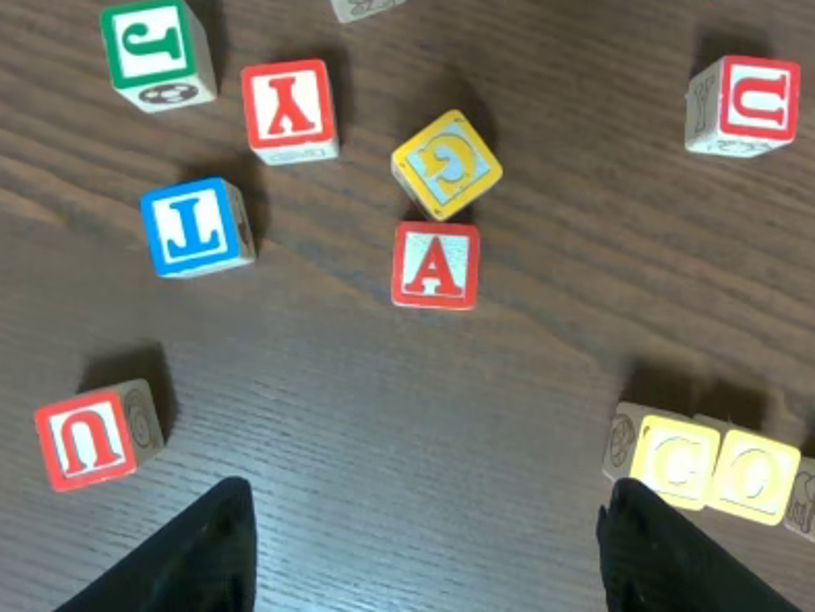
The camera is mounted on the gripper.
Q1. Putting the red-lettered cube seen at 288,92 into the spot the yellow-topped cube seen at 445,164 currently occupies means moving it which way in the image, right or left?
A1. right

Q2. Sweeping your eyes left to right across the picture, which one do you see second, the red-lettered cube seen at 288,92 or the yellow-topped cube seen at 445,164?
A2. the yellow-topped cube

